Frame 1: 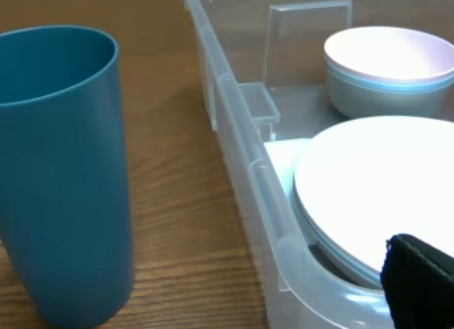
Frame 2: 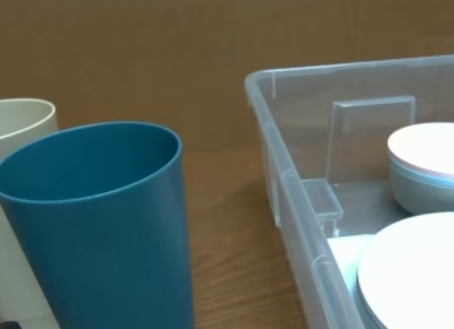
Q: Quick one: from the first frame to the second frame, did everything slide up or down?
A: Down
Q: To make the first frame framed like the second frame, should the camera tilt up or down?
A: Up
